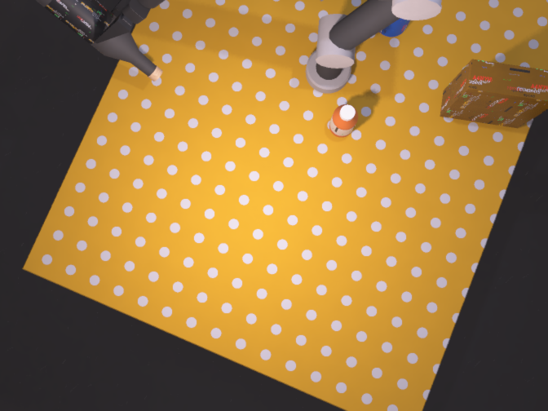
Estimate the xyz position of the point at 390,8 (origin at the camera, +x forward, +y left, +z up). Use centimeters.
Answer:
(103.0, -18.7, 31.8)

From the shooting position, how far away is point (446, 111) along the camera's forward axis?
1367mm

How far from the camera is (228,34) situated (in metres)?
1.428

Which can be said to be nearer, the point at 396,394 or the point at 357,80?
the point at 396,394

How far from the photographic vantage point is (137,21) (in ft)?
3.797

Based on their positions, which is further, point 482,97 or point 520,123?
point 520,123

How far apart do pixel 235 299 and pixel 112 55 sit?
0.567 meters

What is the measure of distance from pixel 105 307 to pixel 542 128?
1.579 meters

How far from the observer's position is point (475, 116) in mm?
1370

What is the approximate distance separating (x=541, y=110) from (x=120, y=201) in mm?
889

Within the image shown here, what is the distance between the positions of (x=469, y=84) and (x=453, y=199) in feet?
0.906

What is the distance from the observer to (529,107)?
1.264 metres

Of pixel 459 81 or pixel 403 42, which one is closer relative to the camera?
pixel 459 81

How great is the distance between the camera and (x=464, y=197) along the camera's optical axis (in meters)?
1.388

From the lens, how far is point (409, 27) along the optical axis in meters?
1.436

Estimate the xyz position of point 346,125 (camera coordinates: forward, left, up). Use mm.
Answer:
(1316, -149, 166)

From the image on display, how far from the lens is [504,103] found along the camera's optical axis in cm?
126.3
